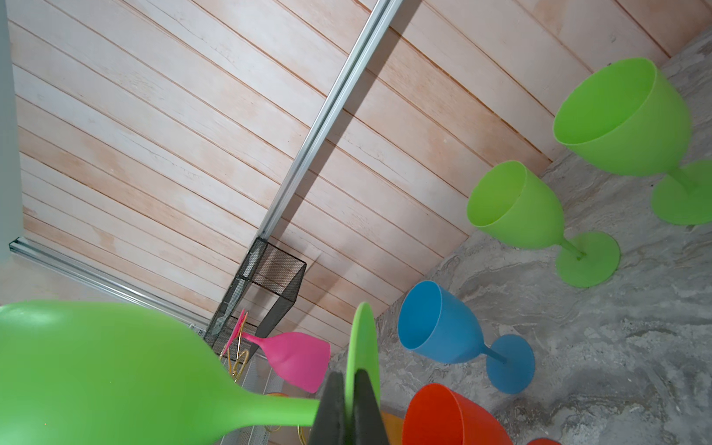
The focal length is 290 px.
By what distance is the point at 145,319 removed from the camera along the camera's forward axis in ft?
0.38

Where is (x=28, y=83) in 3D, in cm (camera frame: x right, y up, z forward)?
(-66.5, 26.5, 56.4)

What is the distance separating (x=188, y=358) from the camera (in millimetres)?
111

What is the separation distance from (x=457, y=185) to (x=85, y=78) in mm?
757

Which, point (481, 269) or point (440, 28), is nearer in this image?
point (440, 28)

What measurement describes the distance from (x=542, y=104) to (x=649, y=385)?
38.7 centimetres

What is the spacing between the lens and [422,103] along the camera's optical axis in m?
0.52

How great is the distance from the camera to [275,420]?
108 millimetres

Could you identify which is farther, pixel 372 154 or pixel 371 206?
pixel 371 206

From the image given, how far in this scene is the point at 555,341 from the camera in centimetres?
38.1

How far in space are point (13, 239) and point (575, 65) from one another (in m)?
1.33

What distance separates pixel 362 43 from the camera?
42.7 centimetres

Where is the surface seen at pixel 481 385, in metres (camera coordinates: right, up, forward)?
(0.185, -0.227, 0.443)

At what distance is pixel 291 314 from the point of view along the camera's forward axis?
887 millimetres

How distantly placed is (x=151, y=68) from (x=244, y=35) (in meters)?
0.20

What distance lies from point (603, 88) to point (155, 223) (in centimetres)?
89.0

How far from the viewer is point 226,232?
2.402 ft

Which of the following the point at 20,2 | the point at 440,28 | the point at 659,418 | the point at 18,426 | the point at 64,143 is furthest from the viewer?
the point at 64,143

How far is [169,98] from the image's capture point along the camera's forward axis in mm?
557

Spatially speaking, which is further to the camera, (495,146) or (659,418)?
(495,146)

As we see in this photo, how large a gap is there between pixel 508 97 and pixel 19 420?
1.959 ft

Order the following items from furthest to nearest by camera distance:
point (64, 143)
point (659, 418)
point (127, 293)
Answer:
point (127, 293) → point (64, 143) → point (659, 418)

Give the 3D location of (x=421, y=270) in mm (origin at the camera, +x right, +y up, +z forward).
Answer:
(159, -111, 728)
